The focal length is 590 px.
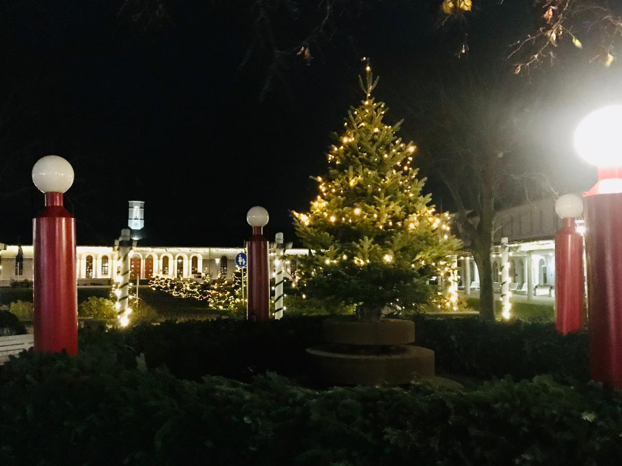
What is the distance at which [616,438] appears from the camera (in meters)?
3.50

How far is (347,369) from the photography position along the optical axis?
6.91 metres

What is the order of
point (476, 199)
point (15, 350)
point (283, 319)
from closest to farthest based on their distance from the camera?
point (283, 319) → point (15, 350) → point (476, 199)

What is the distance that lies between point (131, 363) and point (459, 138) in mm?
15391

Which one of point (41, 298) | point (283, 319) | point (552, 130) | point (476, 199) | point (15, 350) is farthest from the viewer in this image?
point (476, 199)

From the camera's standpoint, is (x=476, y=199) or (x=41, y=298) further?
(x=476, y=199)

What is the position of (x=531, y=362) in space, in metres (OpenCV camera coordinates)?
(3.08, 1.81, 8.24)

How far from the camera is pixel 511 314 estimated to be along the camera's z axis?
21951 millimetres

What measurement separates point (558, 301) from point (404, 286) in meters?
3.63

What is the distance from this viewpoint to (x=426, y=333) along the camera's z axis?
9.68 m

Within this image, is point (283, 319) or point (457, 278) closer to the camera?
point (283, 319)

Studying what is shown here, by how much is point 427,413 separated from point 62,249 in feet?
13.0

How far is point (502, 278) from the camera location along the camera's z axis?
69.3 ft

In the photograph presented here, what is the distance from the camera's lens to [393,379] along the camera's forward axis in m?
6.87

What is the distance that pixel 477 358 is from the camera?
29.9ft

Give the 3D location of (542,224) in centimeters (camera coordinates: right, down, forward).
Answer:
(1265, -46, 3218)

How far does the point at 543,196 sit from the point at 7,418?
25737 mm

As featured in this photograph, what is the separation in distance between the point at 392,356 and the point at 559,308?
3.85m

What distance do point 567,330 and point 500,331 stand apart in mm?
1185

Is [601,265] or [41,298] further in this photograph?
[41,298]

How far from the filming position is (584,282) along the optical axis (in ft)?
36.6

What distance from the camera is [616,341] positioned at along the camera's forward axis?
415 cm

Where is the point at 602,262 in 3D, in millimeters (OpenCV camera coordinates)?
(2072, 211, 4187)
